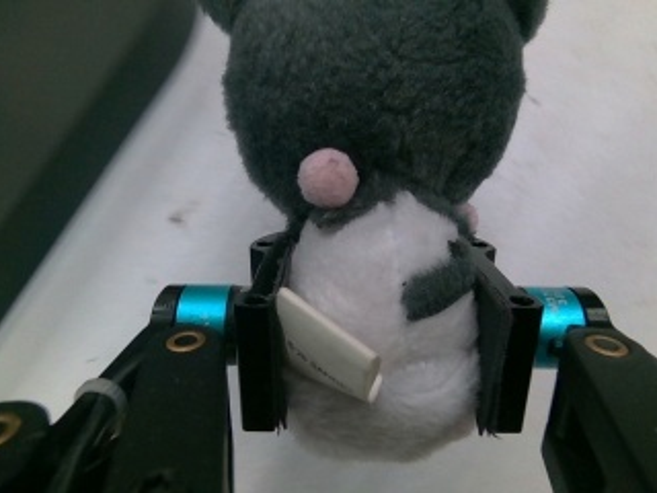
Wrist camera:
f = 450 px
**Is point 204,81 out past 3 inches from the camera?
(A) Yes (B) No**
(A) Yes

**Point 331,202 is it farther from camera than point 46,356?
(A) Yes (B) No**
(B) No

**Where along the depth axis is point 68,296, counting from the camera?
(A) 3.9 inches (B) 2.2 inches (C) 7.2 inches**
(C) 7.2 inches

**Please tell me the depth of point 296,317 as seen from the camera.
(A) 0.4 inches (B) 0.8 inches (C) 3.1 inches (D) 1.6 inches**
(C) 3.1 inches

